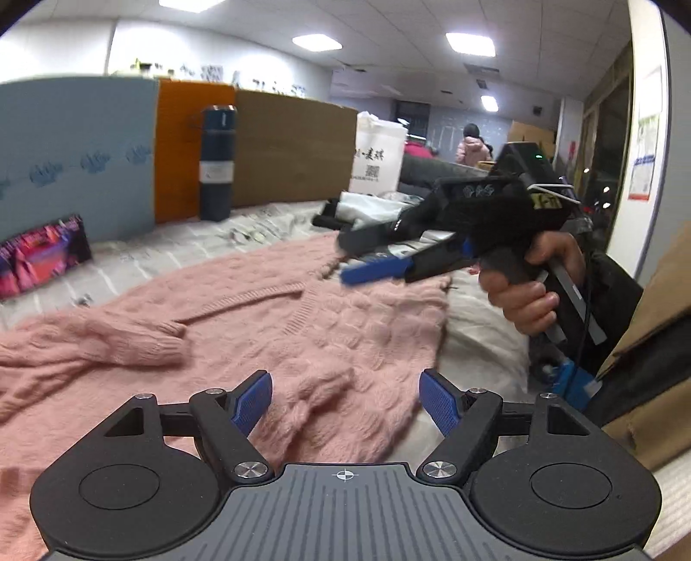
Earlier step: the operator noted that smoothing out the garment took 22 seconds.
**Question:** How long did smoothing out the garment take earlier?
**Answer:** Smoothing out the garment took 22 seconds.

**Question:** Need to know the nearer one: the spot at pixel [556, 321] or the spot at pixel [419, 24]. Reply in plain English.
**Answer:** Going with the spot at pixel [556, 321].

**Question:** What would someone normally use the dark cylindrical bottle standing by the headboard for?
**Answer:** Holding drinks

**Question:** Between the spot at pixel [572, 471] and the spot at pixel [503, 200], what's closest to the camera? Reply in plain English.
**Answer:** It looks like the spot at pixel [572, 471] is nearer.

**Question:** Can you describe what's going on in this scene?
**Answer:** A pink, textured garment is spread out on a bed with a light patterned cover, and a dark bottle stands near the padded headboard. On the right, a person's hand holds a black gripper device with blue-tipped fingers over the bed, while another gripper's jaws show at the bottom. Behind them is a large indoor room with ceiling lights, a white bag and a person in a pink jacket.

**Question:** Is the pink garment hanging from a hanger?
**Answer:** No, it's lying on the bed.

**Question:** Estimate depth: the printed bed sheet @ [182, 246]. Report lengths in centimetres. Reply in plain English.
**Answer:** Its depth is about 39.1 centimeters.

